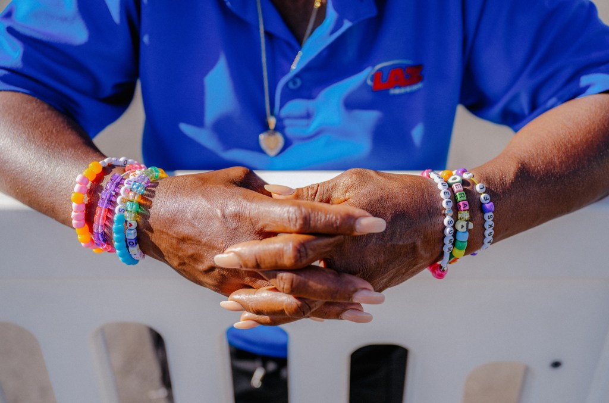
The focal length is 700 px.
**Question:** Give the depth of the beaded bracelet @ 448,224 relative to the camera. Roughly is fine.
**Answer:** The beaded bracelet @ 448,224 sits about 18 in away.

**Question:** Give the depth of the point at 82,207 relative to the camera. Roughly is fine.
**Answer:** The point at 82,207 sits about 18 in away.

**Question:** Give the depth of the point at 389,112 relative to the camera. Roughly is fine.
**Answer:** The point at 389,112 sits about 24 in away.

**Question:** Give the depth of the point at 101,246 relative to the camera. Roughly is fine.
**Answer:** The point at 101,246 sits about 18 in away.

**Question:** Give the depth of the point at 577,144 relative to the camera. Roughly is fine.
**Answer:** The point at 577,144 sits about 20 in away.

